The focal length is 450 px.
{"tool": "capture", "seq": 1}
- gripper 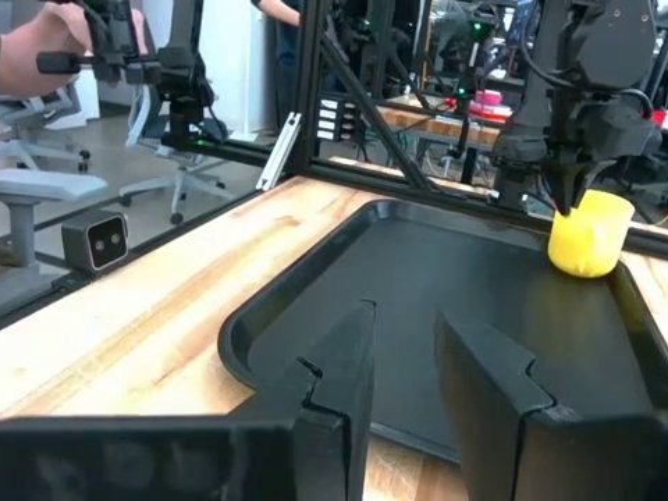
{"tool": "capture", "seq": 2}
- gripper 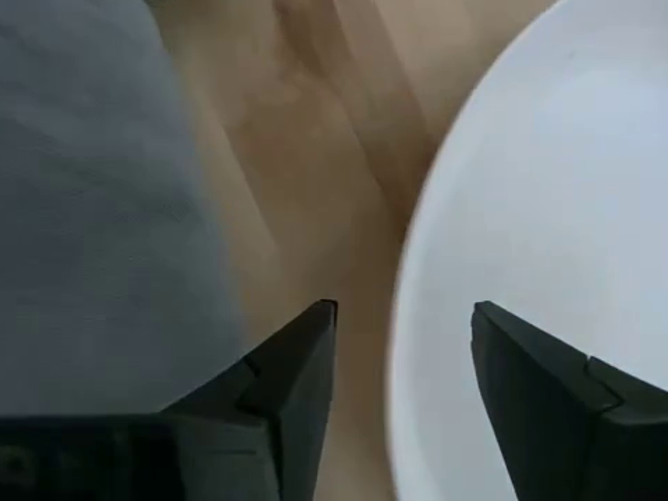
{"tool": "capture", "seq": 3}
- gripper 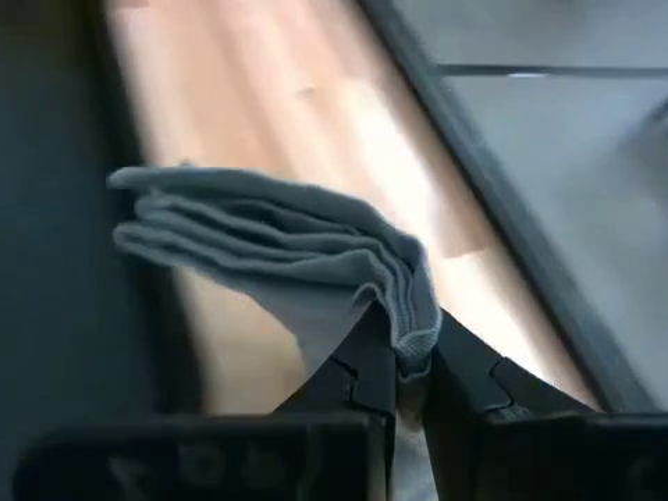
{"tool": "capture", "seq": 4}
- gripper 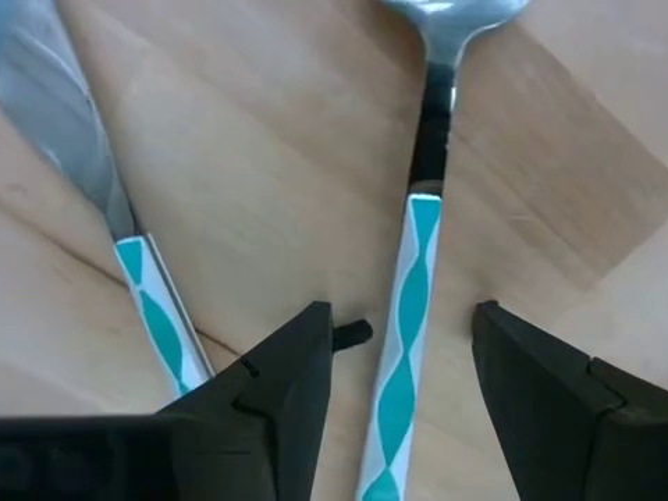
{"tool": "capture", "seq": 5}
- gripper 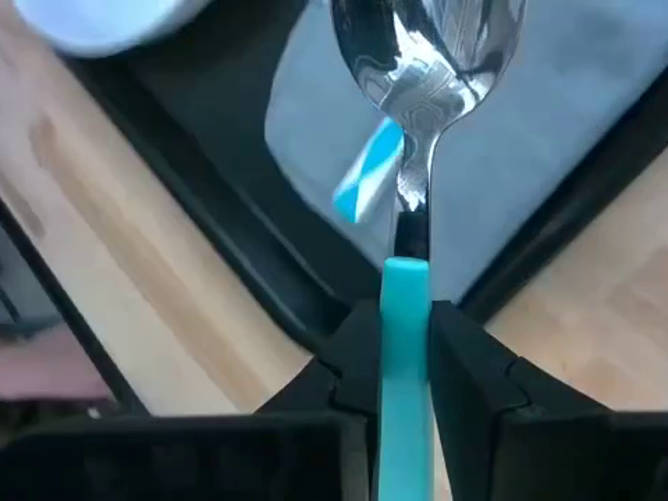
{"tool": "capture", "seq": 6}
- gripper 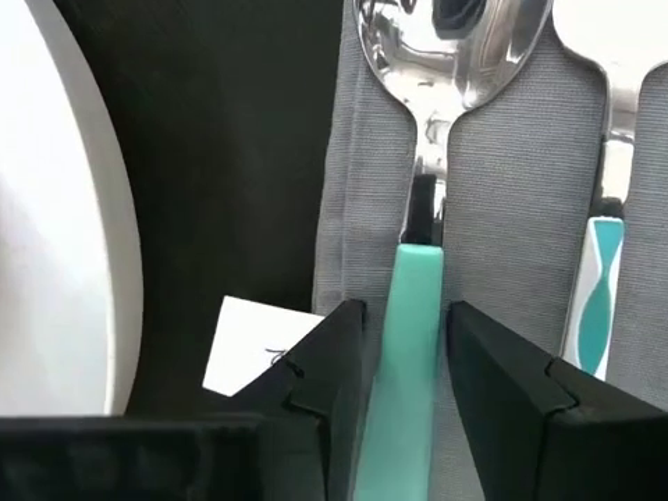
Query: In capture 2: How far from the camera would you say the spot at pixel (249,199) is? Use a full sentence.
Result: The distance from the camera to the spot at pixel (249,199) is 13.0 centimeters.
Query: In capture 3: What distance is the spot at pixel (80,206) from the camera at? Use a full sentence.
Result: The spot at pixel (80,206) has a depth from the camera of 25.0 centimeters.
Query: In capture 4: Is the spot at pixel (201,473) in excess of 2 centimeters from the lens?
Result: Yes
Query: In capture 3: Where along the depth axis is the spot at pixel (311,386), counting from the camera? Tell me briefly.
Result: The spot at pixel (311,386) sits 6.6 centimeters from the camera.
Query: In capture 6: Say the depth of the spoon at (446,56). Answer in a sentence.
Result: The camera's distance to the spoon at (446,56) comes out to 9.4 centimeters.
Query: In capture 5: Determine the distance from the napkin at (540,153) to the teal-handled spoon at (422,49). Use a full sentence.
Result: The teal-handled spoon at (422,49) lies at a distance from the napkin at (540,153) of about 7.0 centimeters.
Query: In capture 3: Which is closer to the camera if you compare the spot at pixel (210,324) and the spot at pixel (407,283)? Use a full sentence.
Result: Between the spot at pixel (210,324) and the spot at pixel (407,283), the one that comes first in depth is the spot at pixel (407,283).
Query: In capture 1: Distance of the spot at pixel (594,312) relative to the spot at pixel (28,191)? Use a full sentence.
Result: The spot at pixel (28,191) and the spot at pixel (594,312) are 78.6 centimeters apart.
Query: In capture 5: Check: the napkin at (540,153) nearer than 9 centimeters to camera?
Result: No
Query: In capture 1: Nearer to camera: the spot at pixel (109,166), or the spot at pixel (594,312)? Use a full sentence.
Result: Of the spot at pixel (109,166) and the spot at pixel (594,312), the camera is closer to the spot at pixel (594,312).
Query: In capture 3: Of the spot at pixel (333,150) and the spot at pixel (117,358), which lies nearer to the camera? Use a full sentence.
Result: Of the spot at pixel (333,150) and the spot at pixel (117,358), the lower depth value goes to the spot at pixel (117,358).
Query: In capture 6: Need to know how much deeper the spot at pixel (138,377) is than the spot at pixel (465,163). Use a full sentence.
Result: The spot at pixel (138,377) is more remote from the camera than the spot at pixel (465,163) by 5.9 centimeters.
